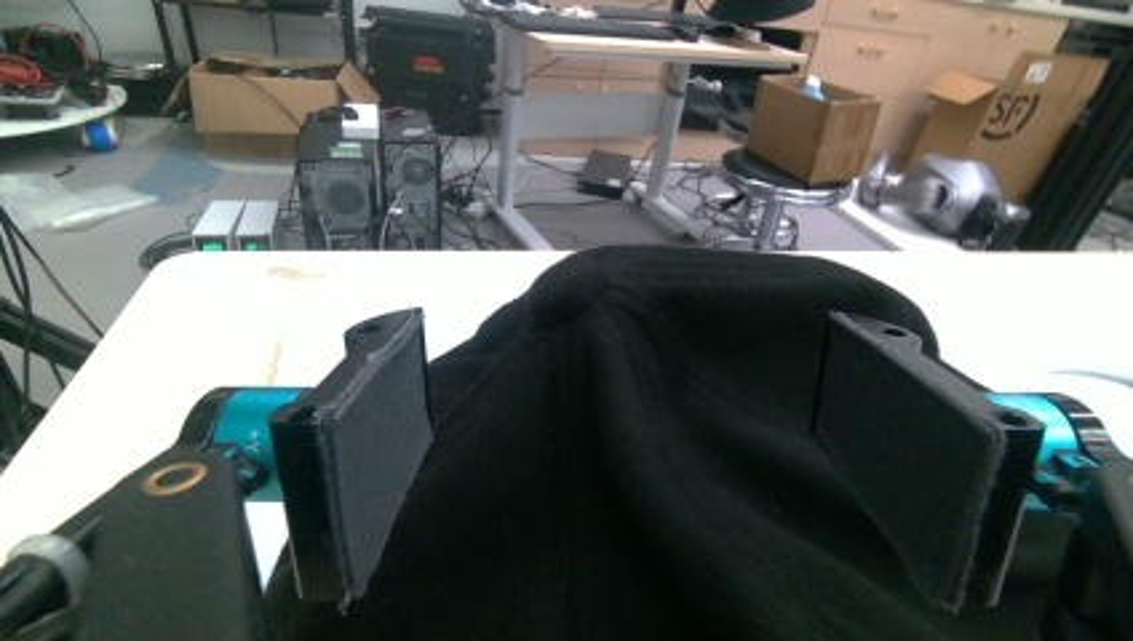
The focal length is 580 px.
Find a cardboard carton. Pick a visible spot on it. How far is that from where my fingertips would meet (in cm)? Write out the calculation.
Where the fingertips would meet: pixel (616, 358), depth ~ 11.4 cm
Cardboard carton: pixel (998, 124), depth ~ 248.2 cm
Forward = object depth - fingertip depth = 248.2 - 11.4 = 236.8 cm
Right of the fingertips ~ 185.3 cm
Down from the fingertips ~ -85.6 cm
Total distance = sqrt(forward**2 + right**2 + down**2) = sqrt(236.8**2 + 185.3**2 + (-85.6)**2) = 312.6 cm
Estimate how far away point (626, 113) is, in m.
1.898
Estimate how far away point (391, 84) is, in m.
2.533
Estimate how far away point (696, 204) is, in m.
2.287
